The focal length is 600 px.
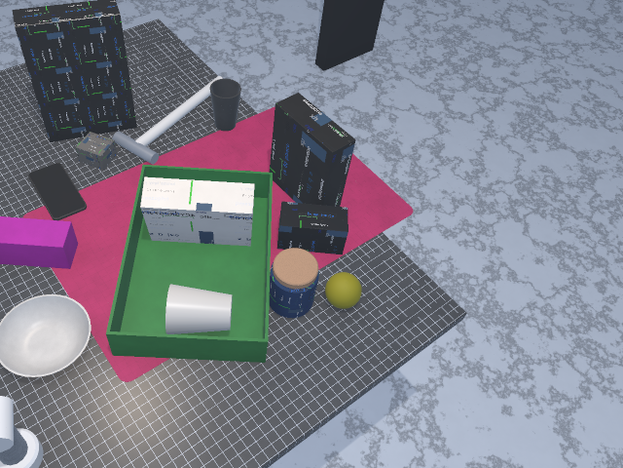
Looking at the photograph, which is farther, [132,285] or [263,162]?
[263,162]

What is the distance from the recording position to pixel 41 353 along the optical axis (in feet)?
3.203

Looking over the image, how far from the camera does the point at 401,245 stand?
2.114 m

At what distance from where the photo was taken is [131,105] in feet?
4.225

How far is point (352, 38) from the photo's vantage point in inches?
104.63

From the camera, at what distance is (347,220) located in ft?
3.749

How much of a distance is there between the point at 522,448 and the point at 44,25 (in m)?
1.599

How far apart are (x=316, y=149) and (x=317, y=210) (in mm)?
120

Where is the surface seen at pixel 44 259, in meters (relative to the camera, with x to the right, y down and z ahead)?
(-0.489, 0.047, 1.065)

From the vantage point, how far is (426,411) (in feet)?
5.714

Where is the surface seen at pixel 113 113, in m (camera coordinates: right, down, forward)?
(-0.435, -0.264, 1.285)

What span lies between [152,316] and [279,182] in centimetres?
40.1

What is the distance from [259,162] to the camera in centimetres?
131.6

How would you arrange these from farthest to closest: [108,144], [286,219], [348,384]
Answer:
1. [108,144]
2. [286,219]
3. [348,384]

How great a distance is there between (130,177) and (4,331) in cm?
41.7

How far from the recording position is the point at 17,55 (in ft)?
8.260

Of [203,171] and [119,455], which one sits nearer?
[119,455]
